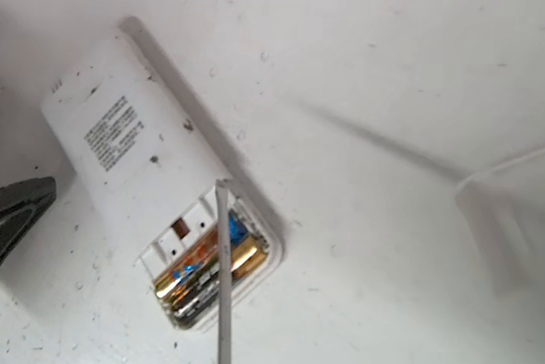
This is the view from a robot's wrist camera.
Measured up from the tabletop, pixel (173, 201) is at 0.7 inches.
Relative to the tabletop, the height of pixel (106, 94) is 0.7 inches.
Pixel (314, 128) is 0.0 inches above the tabletop.
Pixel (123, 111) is 0.7 inches above the tabletop.
